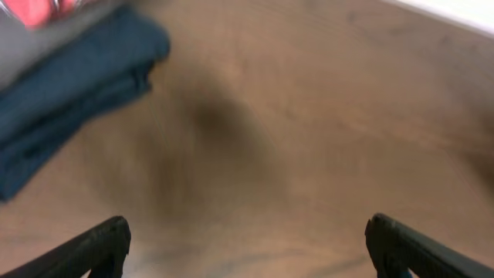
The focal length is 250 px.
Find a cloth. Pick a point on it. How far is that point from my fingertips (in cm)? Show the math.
Where the fingertips would meet: pixel (245, 228), depth ≈ 9.5 cm
Cloth: pixel (91, 78), depth ≈ 25.0 cm
Ahead = object depth - fingertip depth = 25.0 - 9.5 = 15.5 cm
Right of the fingertips ≈ -15.7 cm
Down from the fingertips ≈ -9.5 cm
Total distance = √(ahead² + right² + down²) = √(15.5² + (-15.7)² + (-9.5)²) = 24.0 cm
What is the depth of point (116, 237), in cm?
8.5
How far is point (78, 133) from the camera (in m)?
0.28
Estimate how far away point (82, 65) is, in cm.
24.6
